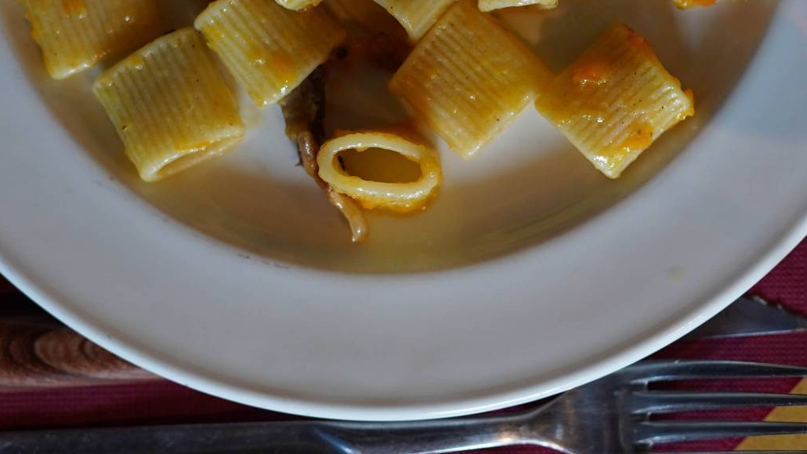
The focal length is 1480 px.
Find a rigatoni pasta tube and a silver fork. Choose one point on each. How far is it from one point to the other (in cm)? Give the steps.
Rigatoni pasta tube: pixel (469, 78), depth ~ 33.9 cm
Silver fork: pixel (554, 423), depth ~ 34.9 cm
Gap across the image ~ 8.3 cm
Depth gap = 34.9 - 33.9 = 1.0 cm
Total distance = sqrt(gap across the image**2 + depth gap**2) = sqrt(8.3**2 + 1.0**2) = 8.4 cm
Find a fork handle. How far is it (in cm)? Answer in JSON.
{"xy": [209, 450], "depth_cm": 35.0}
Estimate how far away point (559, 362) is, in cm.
33.2
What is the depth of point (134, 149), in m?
0.339
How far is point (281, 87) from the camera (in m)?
0.337
